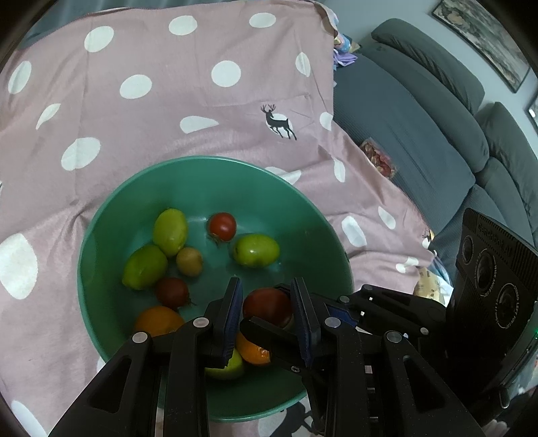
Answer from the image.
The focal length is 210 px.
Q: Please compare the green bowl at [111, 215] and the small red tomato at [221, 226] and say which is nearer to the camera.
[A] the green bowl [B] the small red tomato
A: [A]
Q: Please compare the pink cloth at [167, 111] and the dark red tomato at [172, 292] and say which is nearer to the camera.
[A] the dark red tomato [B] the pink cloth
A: [A]
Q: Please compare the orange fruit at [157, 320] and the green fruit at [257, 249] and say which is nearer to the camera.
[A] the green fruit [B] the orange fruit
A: [B]
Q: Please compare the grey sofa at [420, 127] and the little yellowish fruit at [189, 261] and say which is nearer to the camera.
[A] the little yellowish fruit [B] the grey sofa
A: [A]
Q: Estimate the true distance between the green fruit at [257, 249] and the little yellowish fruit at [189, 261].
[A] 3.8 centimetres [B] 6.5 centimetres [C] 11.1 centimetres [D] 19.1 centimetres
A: [B]
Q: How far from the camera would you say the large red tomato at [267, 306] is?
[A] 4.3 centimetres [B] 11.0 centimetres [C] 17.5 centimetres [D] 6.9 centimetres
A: [B]
